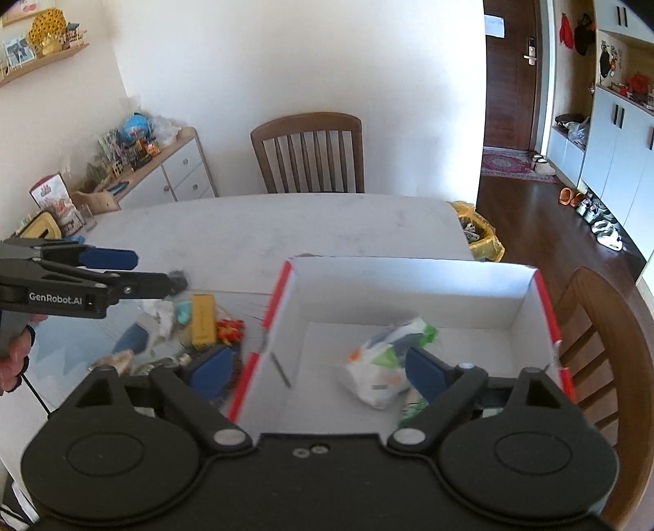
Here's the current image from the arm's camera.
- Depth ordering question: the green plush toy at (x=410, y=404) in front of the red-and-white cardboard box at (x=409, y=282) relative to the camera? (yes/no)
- yes
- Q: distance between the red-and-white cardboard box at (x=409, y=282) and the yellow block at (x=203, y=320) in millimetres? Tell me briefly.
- I get 261 millimetres.
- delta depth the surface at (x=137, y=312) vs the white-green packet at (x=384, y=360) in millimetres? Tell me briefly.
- 180 millimetres.
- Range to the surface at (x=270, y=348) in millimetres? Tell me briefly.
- Depth: 276 millimetres.
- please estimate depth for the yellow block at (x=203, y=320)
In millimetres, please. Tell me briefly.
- The camera is 379 millimetres from the yellow block at (x=203, y=320).
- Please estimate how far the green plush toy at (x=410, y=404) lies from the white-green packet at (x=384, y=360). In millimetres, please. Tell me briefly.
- I'd say 52 millimetres.
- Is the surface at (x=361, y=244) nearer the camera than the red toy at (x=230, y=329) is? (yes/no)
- no
